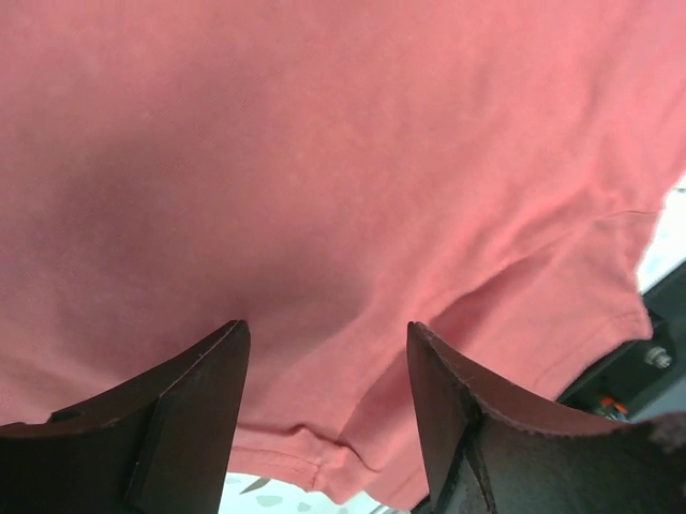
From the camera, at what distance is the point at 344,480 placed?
219mm

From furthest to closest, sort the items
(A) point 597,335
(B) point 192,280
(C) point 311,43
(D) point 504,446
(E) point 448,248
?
1. (A) point 597,335
2. (E) point 448,248
3. (B) point 192,280
4. (C) point 311,43
5. (D) point 504,446

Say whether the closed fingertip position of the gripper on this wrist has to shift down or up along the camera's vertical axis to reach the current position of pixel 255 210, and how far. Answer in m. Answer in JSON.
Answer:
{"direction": "up", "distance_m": 0.041}

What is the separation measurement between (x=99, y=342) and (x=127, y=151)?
6.5 cm

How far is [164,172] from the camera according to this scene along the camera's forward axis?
0.391 feet

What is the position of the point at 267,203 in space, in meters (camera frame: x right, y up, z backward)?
(-0.027, 0.018, -0.135)

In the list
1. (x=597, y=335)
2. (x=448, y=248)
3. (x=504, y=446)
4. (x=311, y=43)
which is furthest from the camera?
(x=597, y=335)

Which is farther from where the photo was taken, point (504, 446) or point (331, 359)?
point (331, 359)

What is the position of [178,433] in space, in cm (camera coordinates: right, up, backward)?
(-3.6, -3.6, -8.6)

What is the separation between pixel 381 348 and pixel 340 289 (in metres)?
0.043

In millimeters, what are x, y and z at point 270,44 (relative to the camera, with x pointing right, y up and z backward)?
(-21, 58, -112)

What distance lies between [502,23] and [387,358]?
0.458ft

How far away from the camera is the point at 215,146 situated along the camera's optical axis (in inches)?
4.75

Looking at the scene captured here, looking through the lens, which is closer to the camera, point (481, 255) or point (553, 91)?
point (553, 91)

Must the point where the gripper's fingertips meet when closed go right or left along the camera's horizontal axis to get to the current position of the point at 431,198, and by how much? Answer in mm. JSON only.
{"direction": "right", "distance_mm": 39}

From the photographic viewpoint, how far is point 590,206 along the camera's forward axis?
0.189m

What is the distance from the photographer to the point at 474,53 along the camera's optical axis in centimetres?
13.4

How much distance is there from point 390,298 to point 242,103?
95 mm

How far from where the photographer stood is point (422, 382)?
0.121 meters

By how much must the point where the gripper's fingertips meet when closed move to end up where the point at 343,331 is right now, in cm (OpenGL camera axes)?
(0.5, -0.5, -2.6)

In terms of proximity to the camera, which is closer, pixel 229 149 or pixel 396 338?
pixel 229 149

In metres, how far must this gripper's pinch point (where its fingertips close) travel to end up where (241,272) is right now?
0.036

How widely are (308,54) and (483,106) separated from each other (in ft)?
0.221

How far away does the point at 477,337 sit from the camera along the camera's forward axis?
20.2 cm

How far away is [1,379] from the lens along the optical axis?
13.2 centimetres

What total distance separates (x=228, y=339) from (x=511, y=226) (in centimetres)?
12.6

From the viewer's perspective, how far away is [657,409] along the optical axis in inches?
13.01
